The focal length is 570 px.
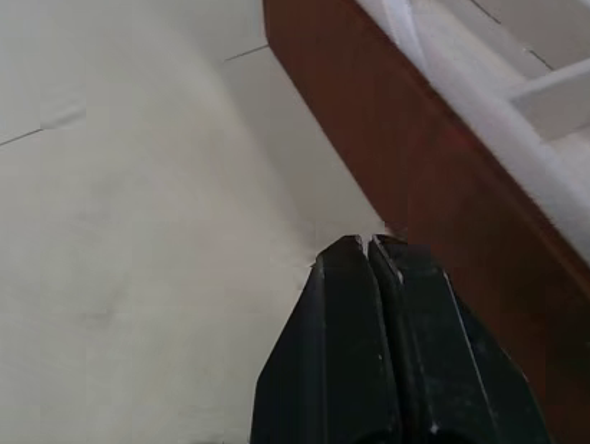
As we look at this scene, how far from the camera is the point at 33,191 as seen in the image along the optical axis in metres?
0.173

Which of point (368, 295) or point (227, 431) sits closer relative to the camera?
point (368, 295)

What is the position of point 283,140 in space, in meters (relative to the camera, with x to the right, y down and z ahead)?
(-0.004, -0.026, 0.179)

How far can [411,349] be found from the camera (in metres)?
0.064

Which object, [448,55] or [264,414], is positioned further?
[448,55]

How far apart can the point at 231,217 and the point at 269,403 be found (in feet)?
0.336

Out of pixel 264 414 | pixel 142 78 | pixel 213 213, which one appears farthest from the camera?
pixel 142 78

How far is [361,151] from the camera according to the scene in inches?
6.02

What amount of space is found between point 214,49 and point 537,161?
148 millimetres

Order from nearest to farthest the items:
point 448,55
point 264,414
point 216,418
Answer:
point 264,414 < point 448,55 < point 216,418

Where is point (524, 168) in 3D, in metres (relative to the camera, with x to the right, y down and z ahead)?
(0.038, -0.009, 0.093)

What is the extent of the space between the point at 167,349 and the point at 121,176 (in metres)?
0.062

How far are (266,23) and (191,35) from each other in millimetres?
34

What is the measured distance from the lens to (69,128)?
189 millimetres

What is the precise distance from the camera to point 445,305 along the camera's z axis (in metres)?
0.072

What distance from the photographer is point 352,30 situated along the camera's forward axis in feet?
0.437

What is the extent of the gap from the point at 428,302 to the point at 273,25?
0.470 ft

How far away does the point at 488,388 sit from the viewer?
6.1 centimetres

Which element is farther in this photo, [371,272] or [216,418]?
[216,418]

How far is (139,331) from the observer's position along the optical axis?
143 mm

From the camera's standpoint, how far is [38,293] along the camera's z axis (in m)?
0.151

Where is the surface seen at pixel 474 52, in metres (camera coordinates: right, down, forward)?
(0.064, -0.061, 0.198)

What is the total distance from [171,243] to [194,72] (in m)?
0.074
